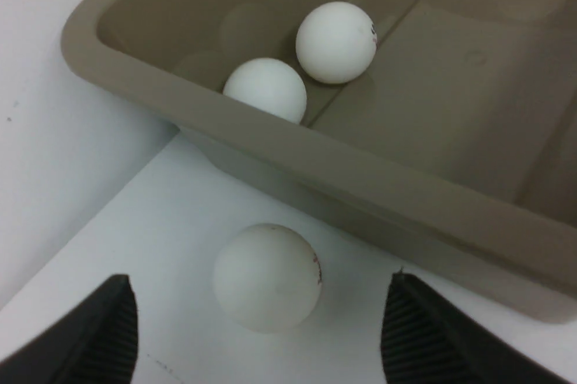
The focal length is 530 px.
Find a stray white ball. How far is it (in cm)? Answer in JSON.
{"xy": [267, 268], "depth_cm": 17.7}
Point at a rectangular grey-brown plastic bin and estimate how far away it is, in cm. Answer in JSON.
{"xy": [448, 155], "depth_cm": 23.1}
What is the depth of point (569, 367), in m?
0.171
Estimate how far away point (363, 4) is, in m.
0.312
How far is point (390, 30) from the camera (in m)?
0.294
